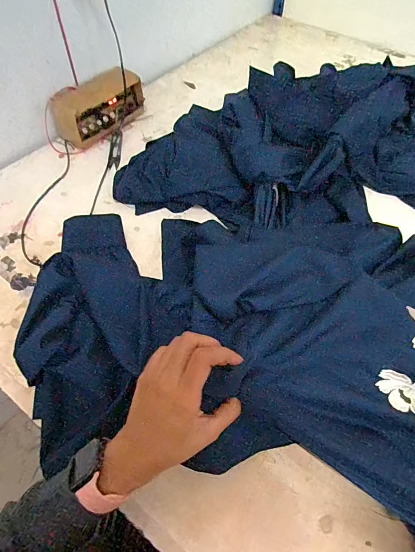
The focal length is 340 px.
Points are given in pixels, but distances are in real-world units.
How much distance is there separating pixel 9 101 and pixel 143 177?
265 mm

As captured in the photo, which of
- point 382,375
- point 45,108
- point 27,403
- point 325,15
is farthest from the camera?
point 325,15

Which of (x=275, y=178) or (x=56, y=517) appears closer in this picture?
(x=56, y=517)

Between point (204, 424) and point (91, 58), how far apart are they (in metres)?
0.702

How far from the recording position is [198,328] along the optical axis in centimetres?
40.7

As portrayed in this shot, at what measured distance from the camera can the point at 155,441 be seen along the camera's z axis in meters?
0.294

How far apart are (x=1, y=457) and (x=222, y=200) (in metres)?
1.093

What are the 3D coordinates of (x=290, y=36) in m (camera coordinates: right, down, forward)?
(0.238, -0.687, 0.960)

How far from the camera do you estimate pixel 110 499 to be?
29.0 cm

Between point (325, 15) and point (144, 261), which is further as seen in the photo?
point (325, 15)

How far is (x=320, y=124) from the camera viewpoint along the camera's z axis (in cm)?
57.4

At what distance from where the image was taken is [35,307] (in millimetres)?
389

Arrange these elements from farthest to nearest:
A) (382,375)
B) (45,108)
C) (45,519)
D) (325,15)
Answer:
(325,15) > (45,108) > (382,375) > (45,519)

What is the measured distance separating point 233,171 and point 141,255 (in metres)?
0.207

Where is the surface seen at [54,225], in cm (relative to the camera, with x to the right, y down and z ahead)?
(-25.2, -8.3, 55.2)

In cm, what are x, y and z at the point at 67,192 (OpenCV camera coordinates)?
(-24.7, -14.7, 59.3)

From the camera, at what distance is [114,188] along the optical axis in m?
0.588

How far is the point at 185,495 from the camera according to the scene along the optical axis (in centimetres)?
36.1

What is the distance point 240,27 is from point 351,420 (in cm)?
106.9

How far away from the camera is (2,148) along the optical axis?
612 mm

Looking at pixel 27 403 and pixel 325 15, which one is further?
pixel 325 15

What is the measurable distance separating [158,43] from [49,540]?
0.926m

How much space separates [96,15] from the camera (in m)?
0.628
